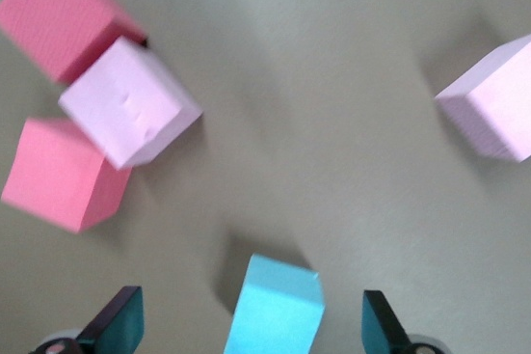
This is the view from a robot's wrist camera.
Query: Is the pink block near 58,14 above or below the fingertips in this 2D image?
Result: In the 2D image, the pink block near 58,14 is above the fingertips.
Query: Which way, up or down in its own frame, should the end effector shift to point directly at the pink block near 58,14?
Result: For pointing at the pink block near 58,14, the required vertical shift in the gripper's frame is up.
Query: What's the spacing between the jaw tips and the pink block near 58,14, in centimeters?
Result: My estimate: 22.4 centimeters.
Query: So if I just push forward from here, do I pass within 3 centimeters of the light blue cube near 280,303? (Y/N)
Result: N
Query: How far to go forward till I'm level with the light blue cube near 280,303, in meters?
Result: That'd be 0.095 meters.
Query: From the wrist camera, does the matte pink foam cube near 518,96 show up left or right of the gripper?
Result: Right, that's it.
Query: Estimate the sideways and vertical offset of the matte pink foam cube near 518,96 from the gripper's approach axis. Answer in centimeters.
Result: Move 16.7 centimeters to the right and 10.1 centimeters up.
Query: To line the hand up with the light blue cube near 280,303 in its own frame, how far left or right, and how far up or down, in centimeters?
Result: To line the gripper up with the light blue cube near 280,303 in its own frame, it should move 1.3 centimeters to the right and 4.2 centimeters down.
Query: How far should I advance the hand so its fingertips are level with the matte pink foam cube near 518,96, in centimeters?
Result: That'd be 8.5 centimeters.
